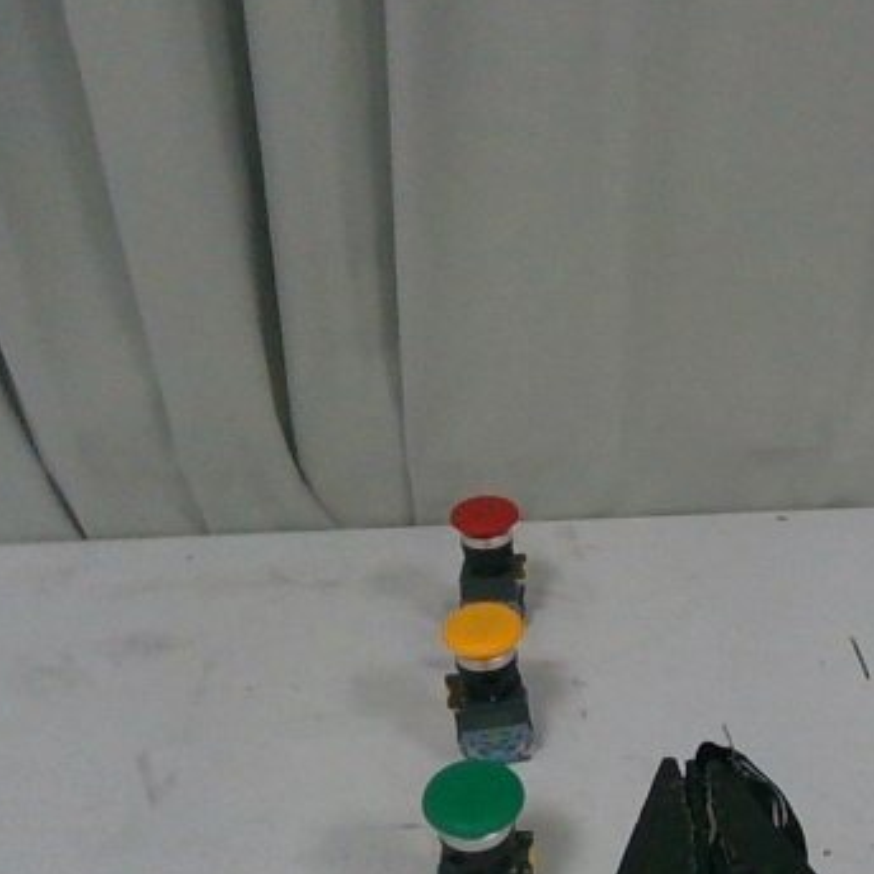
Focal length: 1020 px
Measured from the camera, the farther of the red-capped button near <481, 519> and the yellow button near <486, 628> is the red-capped button.
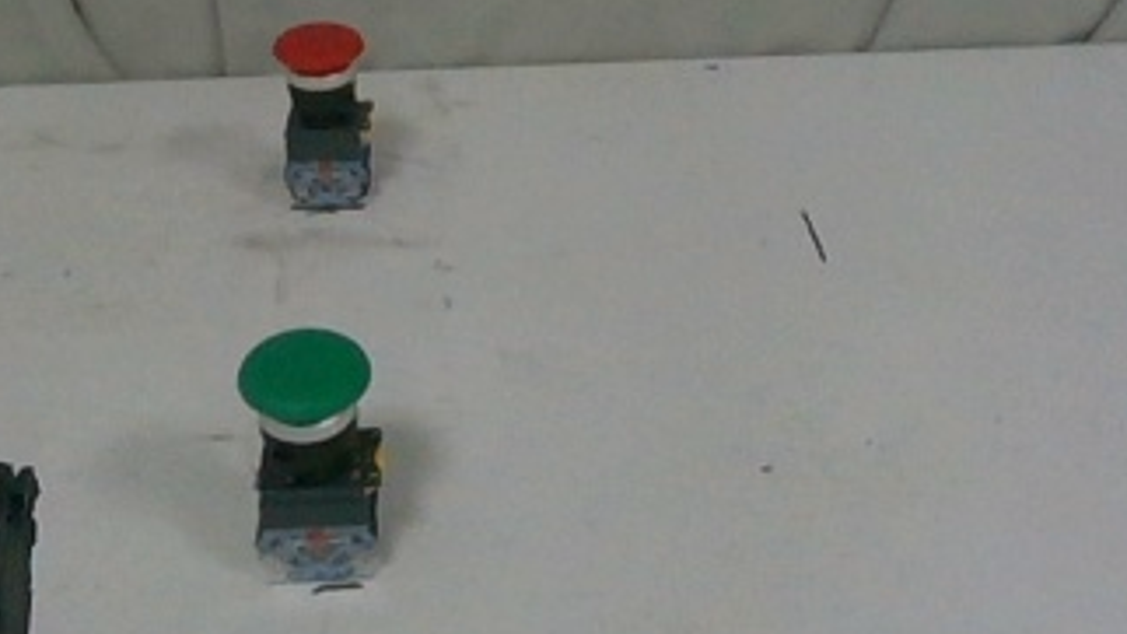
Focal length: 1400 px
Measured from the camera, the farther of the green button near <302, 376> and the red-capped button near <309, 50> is the red-capped button.
